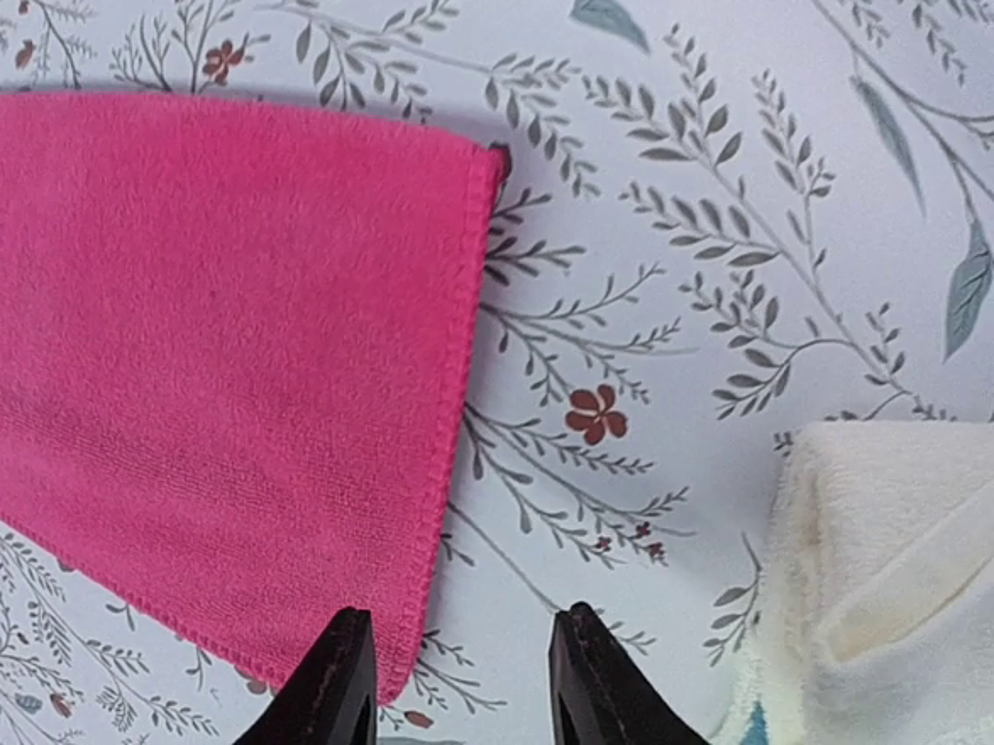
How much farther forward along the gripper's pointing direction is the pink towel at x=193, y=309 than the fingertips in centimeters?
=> roughly 6.8 cm
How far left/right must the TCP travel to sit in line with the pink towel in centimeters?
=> left: 6.9 cm
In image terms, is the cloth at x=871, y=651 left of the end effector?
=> no
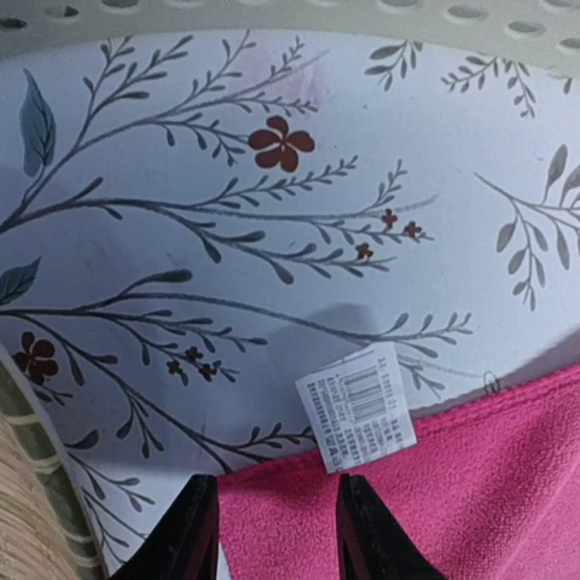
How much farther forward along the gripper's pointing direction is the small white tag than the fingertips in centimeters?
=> roughly 1.8 cm
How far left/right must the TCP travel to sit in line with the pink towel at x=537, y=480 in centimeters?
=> right: 7.5 cm
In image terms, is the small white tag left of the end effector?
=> no
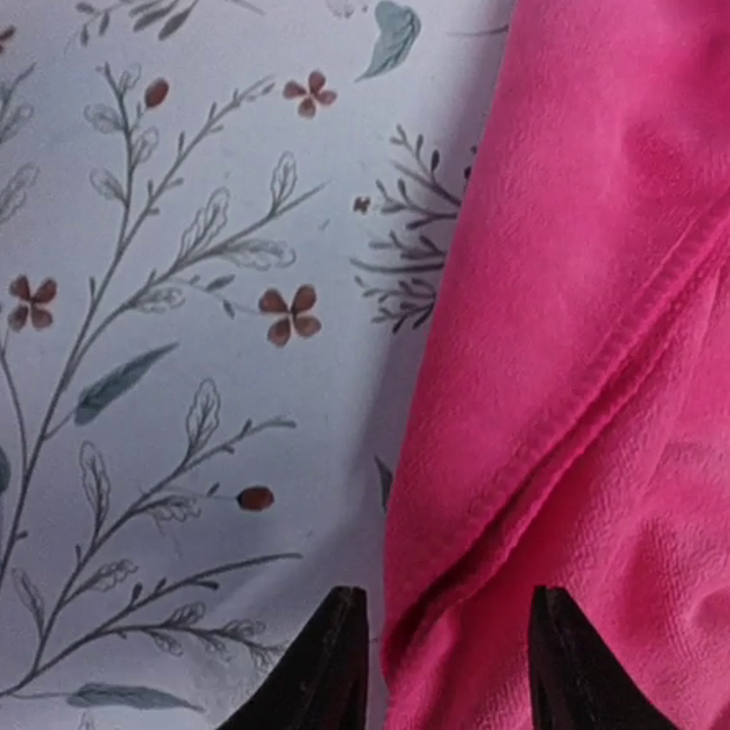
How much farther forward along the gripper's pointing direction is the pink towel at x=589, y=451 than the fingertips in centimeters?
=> roughly 3.4 cm
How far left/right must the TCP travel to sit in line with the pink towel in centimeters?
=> right: 3.1 cm
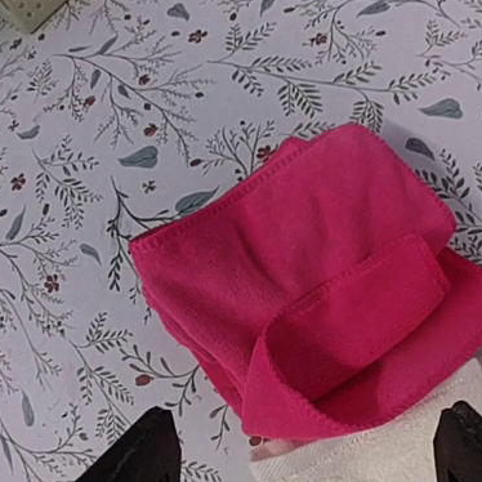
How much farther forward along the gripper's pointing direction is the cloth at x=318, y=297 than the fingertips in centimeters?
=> roughly 11.7 cm
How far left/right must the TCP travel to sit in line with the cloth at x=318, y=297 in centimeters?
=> right: 0.8 cm
